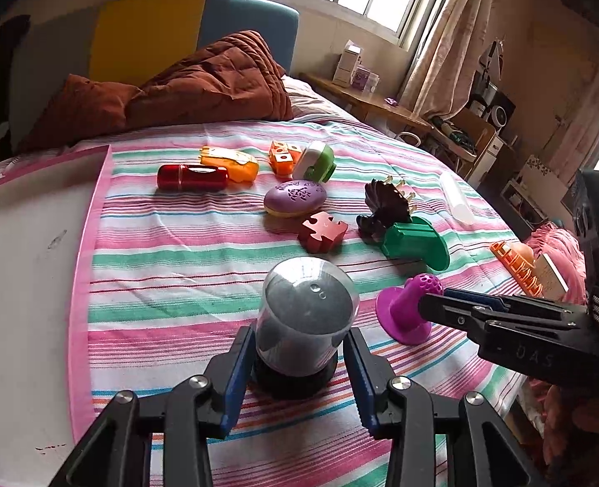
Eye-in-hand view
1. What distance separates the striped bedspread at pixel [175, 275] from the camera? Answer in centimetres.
roughly 16.4 centimetres
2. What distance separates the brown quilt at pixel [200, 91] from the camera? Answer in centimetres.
roughly 33.4 centimetres
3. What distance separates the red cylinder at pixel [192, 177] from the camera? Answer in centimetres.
roughly 22.7 centimetres
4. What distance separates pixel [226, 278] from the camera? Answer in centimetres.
roughly 17.6 centimetres
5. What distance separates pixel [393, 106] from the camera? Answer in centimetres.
roughly 106.5 centimetres
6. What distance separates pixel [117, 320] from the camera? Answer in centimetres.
roughly 12.5 centimetres
